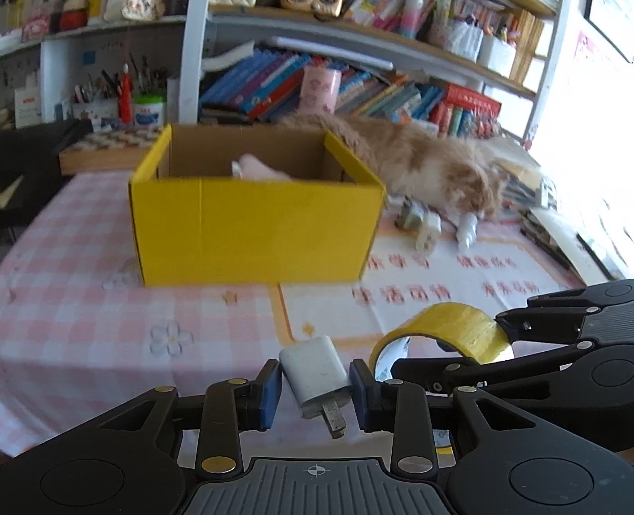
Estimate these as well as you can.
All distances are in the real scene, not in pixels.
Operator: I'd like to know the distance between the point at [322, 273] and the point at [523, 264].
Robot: Approximately 38.8 centimetres
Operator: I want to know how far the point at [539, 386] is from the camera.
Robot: Approximately 9.9 centimetres
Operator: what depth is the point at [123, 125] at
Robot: Approximately 61.1 centimetres
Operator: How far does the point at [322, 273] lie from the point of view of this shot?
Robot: Approximately 35.4 centimetres
